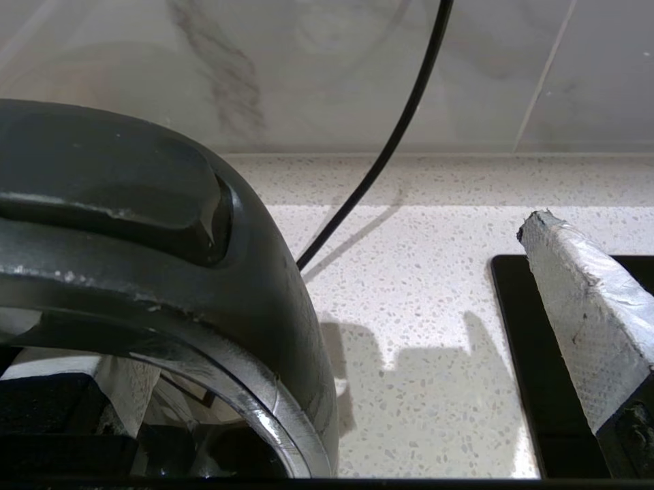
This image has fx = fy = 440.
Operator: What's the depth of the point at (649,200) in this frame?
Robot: around 37.1 centimetres
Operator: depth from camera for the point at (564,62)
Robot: around 29.5 centimetres
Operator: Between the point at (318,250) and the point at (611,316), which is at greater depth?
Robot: the point at (318,250)
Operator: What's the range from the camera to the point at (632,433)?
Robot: around 8.0 centimetres
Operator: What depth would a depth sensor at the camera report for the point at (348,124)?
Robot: around 34.4 centimetres
